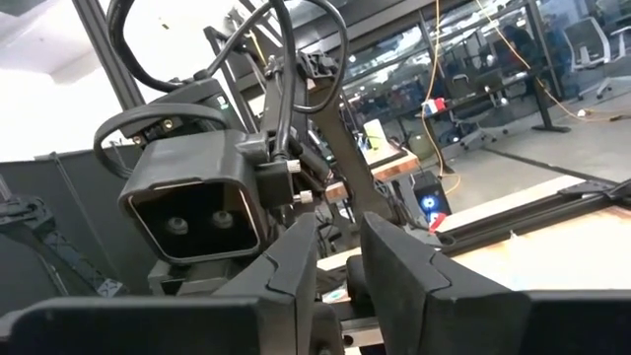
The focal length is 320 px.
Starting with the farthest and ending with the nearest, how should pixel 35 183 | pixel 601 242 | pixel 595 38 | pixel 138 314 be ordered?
pixel 595 38 → pixel 35 183 → pixel 601 242 → pixel 138 314

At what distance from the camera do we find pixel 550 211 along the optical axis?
0.55m

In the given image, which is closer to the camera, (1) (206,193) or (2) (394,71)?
(1) (206,193)

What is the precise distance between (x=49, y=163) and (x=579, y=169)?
412.5 cm

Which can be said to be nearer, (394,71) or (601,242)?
(601,242)

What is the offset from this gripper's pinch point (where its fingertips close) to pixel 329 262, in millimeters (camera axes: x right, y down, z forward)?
(27, 192, 657)

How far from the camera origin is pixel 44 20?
2942mm

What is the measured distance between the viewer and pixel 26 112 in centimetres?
315.0

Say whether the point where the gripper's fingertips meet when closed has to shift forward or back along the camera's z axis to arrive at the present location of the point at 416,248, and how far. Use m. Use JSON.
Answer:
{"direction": "back", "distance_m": 0.033}

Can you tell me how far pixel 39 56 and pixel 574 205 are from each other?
449.1 cm

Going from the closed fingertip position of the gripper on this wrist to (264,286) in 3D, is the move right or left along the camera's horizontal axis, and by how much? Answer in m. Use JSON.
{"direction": "left", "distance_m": 0.020}

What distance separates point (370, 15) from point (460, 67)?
1.38 meters

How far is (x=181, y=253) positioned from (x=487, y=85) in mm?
4629

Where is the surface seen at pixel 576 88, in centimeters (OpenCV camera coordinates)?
(328.9, -108.0, 397.3)

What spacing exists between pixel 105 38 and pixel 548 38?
4.94 m

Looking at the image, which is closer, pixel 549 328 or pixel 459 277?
pixel 549 328

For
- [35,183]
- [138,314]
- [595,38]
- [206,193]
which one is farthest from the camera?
[595,38]

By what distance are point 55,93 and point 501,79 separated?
5.25 m

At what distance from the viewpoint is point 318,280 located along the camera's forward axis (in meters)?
0.62

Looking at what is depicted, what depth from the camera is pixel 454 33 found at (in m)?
4.13

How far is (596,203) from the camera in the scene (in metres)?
0.53

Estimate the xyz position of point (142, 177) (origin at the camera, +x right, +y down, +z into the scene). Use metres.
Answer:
(-0.063, 0.001, 0.117)

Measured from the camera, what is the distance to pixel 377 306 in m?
0.09

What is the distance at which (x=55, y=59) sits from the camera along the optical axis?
3.43m

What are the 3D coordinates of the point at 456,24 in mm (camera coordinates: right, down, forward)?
(1855, -1949, 4124)

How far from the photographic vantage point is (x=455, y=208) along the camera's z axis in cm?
276.0

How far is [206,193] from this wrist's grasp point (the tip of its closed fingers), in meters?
0.05
